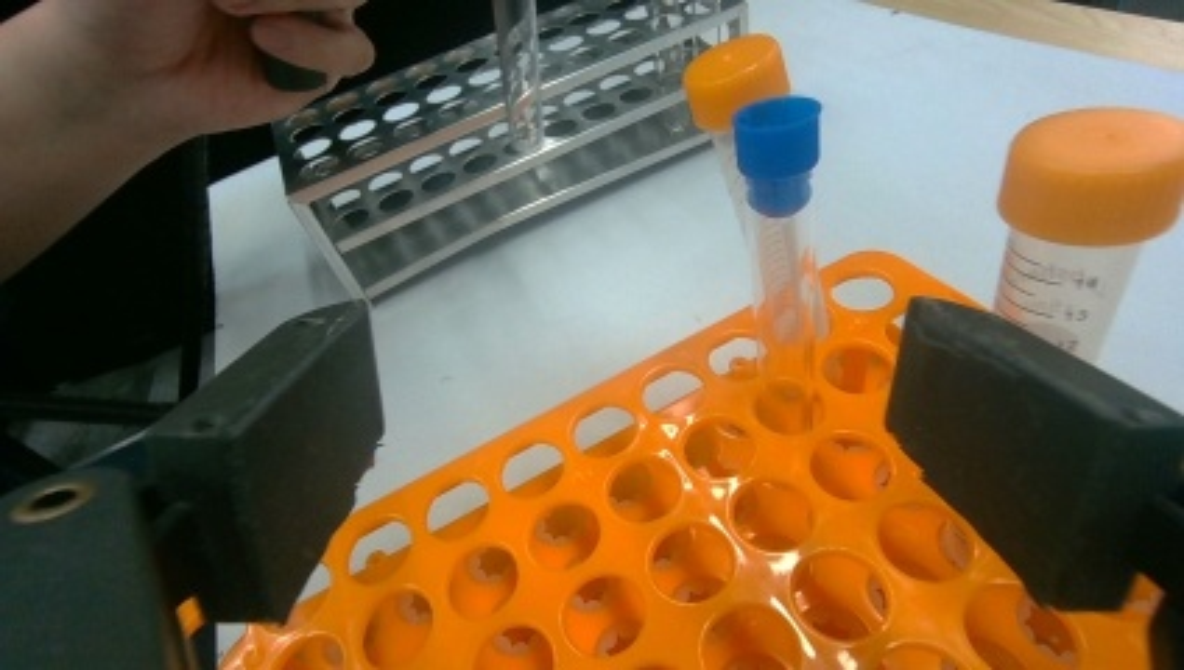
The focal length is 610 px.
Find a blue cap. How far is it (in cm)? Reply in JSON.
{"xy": [774, 124], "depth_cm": 11.6}
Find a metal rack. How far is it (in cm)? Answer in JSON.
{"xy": [409, 177], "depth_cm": 31.5}
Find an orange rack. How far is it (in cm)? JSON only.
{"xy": [677, 534], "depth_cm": 14.4}
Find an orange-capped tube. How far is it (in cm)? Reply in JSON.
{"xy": [1090, 188], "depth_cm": 7.9}
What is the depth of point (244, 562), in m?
0.07
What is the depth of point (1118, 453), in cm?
6.0
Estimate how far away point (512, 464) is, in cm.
22.8
